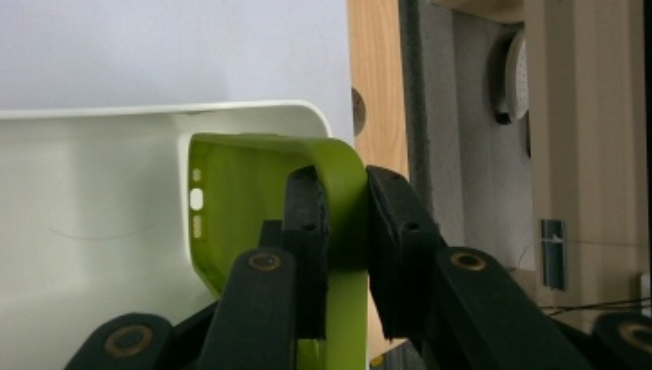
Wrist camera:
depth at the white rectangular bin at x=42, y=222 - 204 mm
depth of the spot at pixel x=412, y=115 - 1445 mm
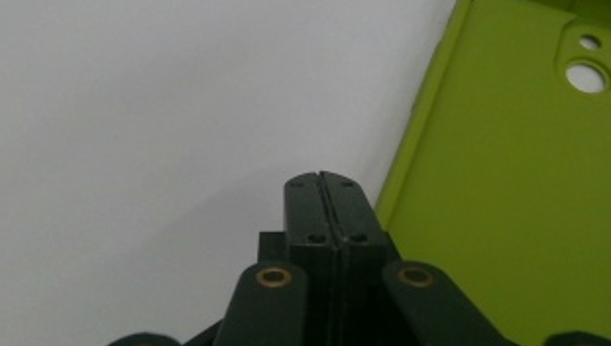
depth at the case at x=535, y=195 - 129 mm
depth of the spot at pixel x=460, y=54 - 149 mm
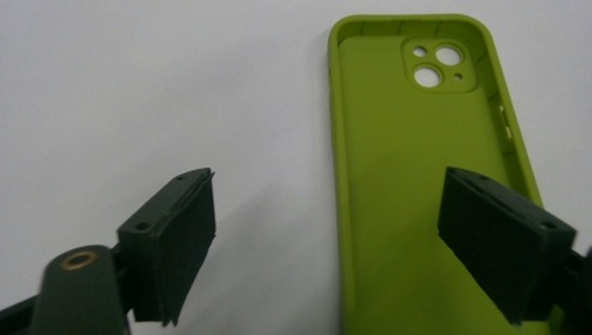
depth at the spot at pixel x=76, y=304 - 49 mm
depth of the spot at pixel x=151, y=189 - 129 mm
